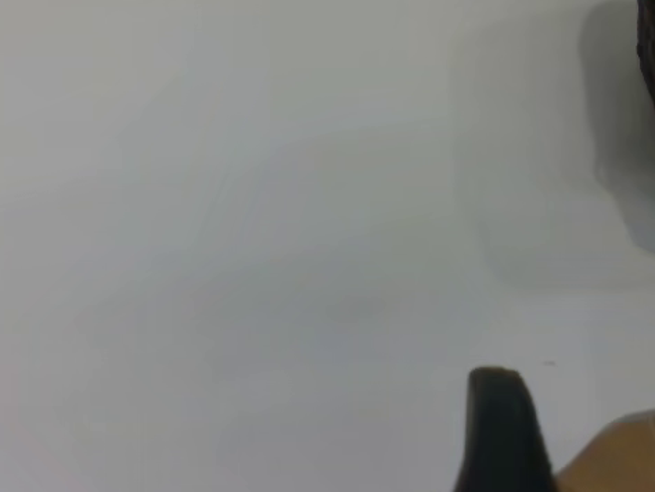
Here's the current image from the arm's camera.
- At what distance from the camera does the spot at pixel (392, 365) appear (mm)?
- around 489 mm
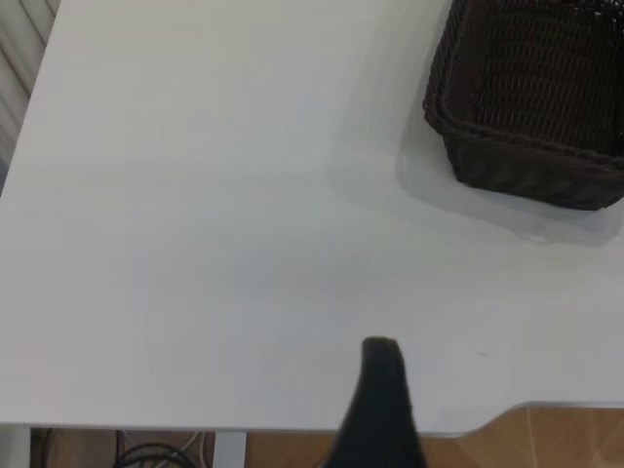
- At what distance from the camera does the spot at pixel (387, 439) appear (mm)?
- around 88 mm
